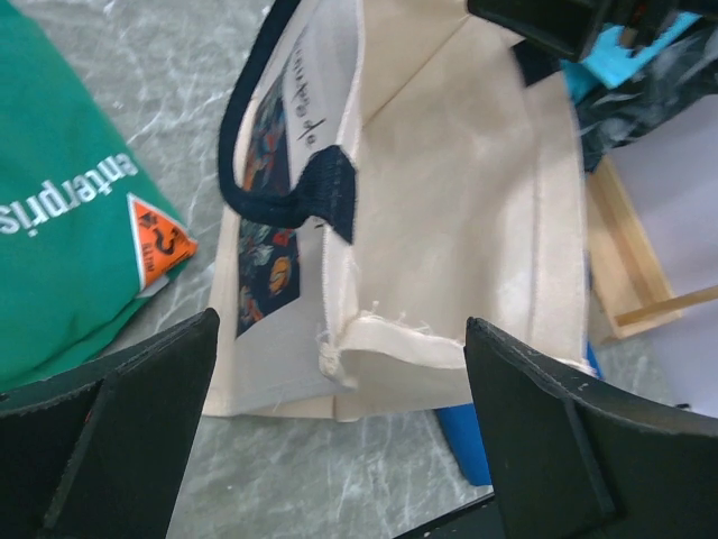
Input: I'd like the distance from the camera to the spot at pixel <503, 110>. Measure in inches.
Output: 13.3 inches
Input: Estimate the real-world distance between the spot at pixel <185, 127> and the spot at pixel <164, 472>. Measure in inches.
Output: 15.7 inches
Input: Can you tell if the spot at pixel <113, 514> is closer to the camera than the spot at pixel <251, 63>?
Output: yes
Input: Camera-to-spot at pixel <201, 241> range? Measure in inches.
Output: 15.7 inches
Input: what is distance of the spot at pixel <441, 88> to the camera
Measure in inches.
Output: 15.7 inches
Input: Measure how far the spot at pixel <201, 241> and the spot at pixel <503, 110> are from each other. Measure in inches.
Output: 11.0 inches
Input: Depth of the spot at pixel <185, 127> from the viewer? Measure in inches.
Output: 17.1 inches
